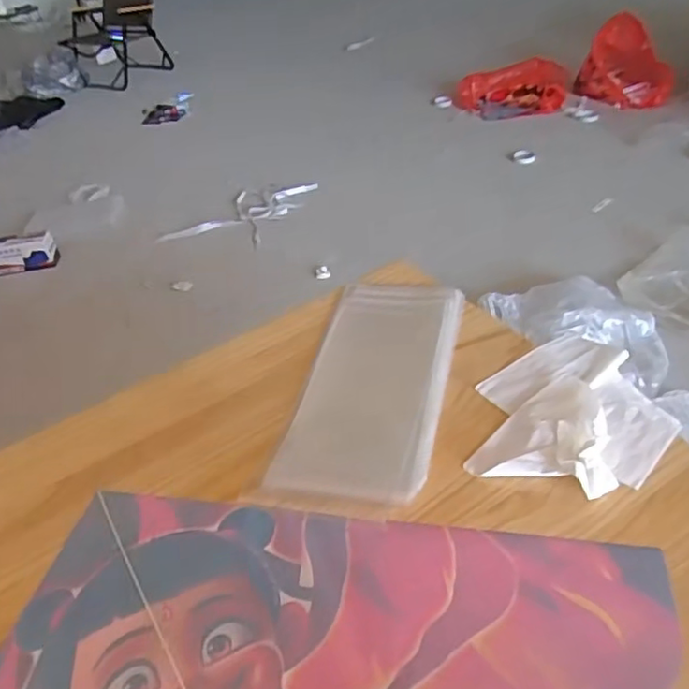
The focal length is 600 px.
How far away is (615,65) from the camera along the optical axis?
2.190m

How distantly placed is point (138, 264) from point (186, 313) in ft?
1.102

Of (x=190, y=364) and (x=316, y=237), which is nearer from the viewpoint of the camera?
(x=190, y=364)

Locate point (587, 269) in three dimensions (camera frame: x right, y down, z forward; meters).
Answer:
(0.670, -0.208, 1.668)

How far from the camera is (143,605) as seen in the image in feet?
1.672

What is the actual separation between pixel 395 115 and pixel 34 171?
1495mm

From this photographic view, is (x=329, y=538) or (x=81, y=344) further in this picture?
(x=81, y=344)

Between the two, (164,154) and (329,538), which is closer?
(329,538)

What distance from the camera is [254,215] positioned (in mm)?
1999

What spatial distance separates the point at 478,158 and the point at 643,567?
1.810 meters

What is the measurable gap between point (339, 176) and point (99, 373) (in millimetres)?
1072

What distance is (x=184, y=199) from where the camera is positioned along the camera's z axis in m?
2.195

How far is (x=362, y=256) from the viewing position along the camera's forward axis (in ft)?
6.068

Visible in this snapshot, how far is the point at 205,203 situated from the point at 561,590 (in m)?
1.931

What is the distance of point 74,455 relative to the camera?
64.4cm

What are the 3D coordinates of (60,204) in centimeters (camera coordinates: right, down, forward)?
(-105.0, -51.7, 223.4)

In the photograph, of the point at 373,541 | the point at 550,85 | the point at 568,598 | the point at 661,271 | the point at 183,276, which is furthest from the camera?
the point at 550,85

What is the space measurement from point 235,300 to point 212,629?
130.0cm

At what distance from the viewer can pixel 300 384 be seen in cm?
68.7

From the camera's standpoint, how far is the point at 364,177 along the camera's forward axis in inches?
82.49

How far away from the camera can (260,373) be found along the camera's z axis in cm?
72.2

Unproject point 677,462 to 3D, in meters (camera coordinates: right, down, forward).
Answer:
(0.303, 0.108, 0.551)

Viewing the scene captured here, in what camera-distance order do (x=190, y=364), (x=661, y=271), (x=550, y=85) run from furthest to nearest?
(x=550, y=85) → (x=661, y=271) → (x=190, y=364)
